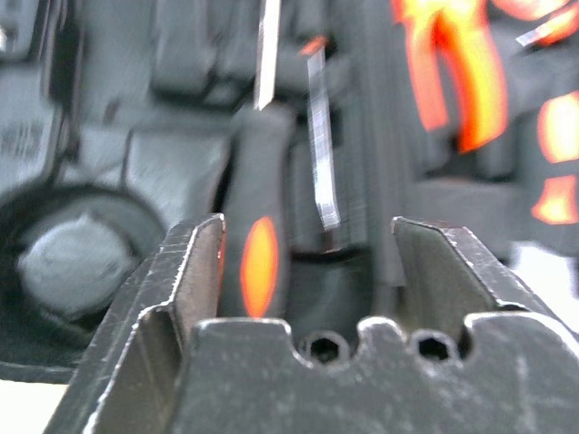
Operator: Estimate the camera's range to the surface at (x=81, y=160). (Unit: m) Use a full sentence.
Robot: Seen from the camera, the surface at (x=81, y=160) lies at a depth of 0.111 m.
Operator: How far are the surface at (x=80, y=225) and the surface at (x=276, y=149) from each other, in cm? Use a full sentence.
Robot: The vector from the surface at (x=80, y=225) to the surface at (x=276, y=149) has a length of 6.9 cm.
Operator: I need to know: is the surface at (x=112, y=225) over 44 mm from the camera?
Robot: yep
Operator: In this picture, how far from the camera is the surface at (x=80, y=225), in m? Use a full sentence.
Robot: The surface at (x=80, y=225) has a depth from the camera of 0.106 m.
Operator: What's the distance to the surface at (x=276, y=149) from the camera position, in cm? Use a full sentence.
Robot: The distance between the lens and the surface at (x=276, y=149) is 13.2 cm.
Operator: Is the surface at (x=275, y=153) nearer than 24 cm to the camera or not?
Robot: yep
